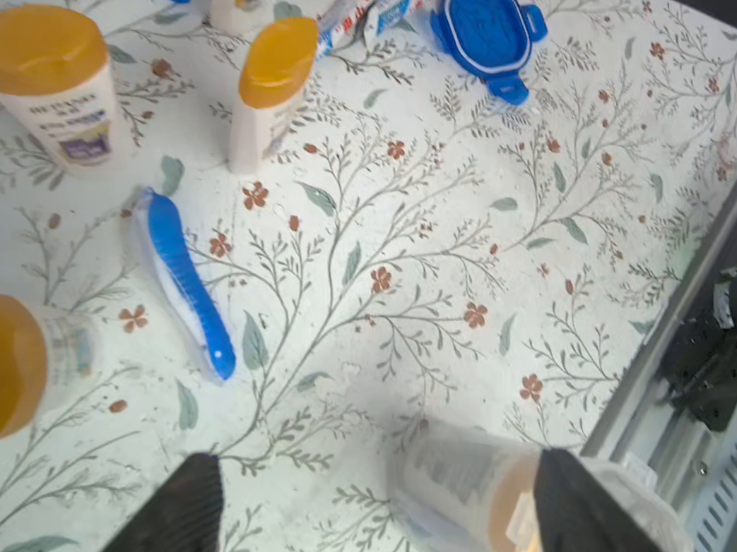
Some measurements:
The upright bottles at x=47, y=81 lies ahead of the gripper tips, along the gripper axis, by 11.3 cm.
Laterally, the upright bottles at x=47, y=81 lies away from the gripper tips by 12.6 cm left.
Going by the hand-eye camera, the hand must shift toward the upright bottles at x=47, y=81 up.
